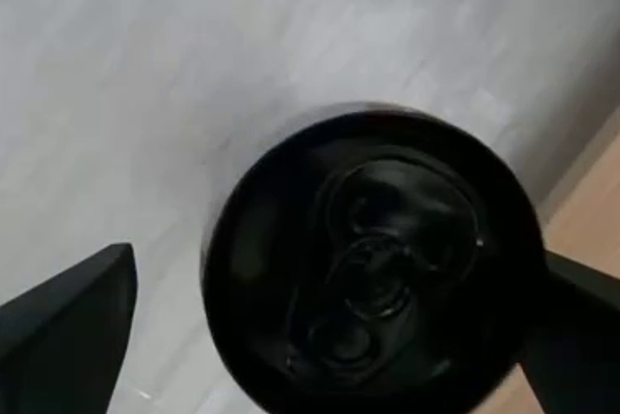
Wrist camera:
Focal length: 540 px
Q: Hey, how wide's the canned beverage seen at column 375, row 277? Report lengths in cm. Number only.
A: 5.3
